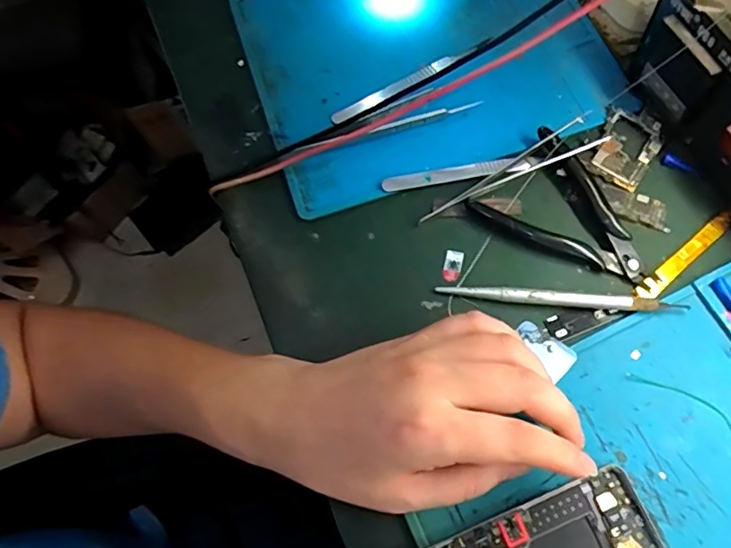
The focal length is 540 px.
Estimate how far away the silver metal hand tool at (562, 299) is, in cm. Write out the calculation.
Edge pixels: (434, 289), (689, 308)
True size across the view: about 15.0 cm
Apparent size = sqrt((689 - 434)^2 + (308 - 289)^2) = 256 px
Depth = focal length * true size / apparent size = 540 * 15.0 / 256 = 31.6 cm
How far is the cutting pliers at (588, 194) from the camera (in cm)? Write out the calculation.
Edge pixels: (561, 153), (641, 279)
True size across the view: about 9.2 cm
Apparent size = sqrt((641 - 561)^2 + (279 - 153)^2) = 149 px
Depth = focal length * true size / apparent size = 540 * 9.2 / 149 = 33.3 cm
